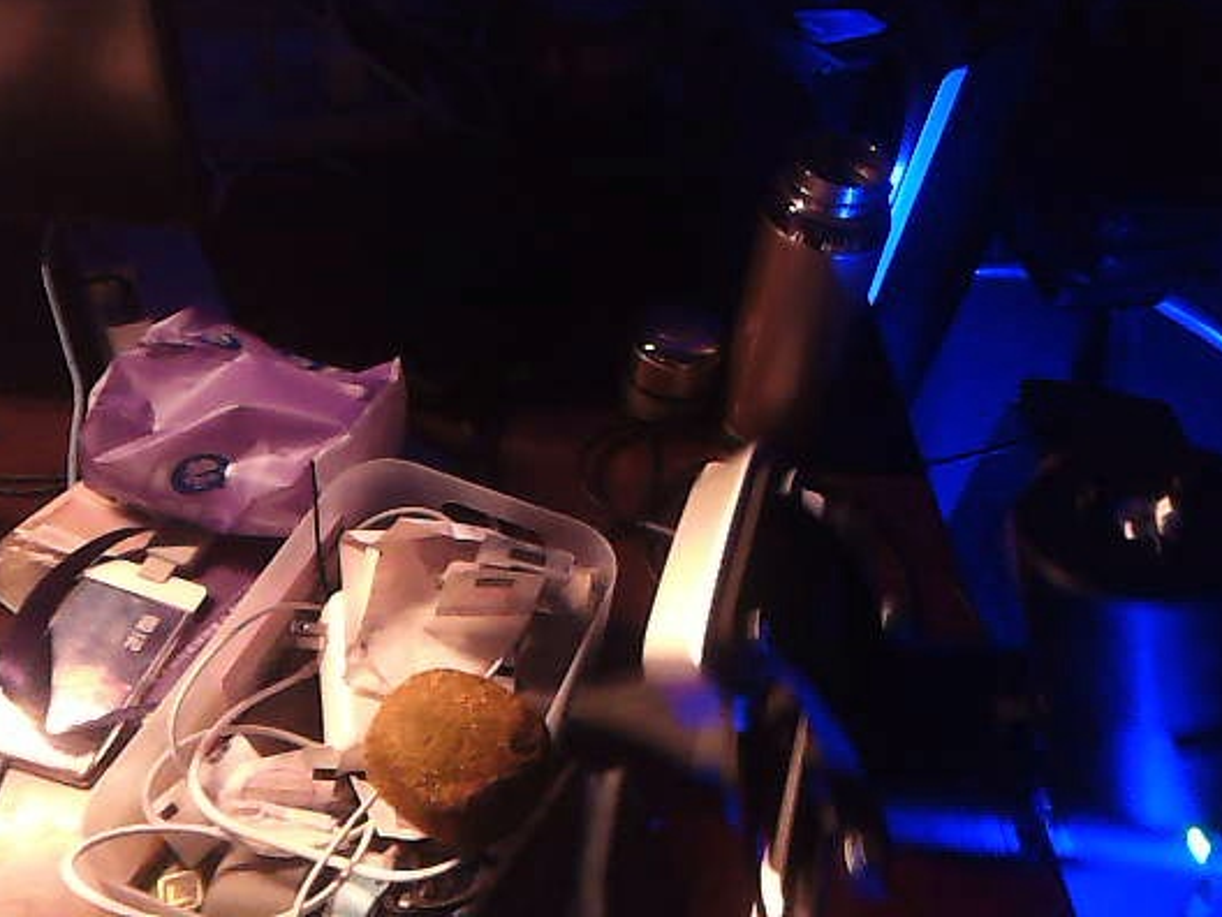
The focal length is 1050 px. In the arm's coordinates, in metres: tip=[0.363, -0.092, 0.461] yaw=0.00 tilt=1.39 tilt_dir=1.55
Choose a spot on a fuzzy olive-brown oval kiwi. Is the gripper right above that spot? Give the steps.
Fuzzy olive-brown oval kiwi: at (450, 746)
Spot straight below the gripper: below the picture
Gap right in the picture: about -0.053 m
Gap up in the picture: about 0.166 m
Picture right, in the arm's axes = (cos(yaw), sin(yaw)) = (cos(0.00), sin(0.00)) = (1.000, 0.000)
Picture up, in the arm's axes = (-sin(yaw), cos(yaw)) = (0.000, 1.000)
Move = gap right * picture right + gap up * picture up = -0.053 * (1.000, 0.000) + 0.166 * (0.000, 1.000) = (-0.053, 0.166) m
New position = tip + move = (0.363, -0.092) + (-0.053, 0.166) = (0.310, 0.074) m
Length of the move = sqrt((-0.053)^2 + 0.166^2) = 0.174 m
Lined up (within 0.02 m)? 0.174 >= 0.02, so no
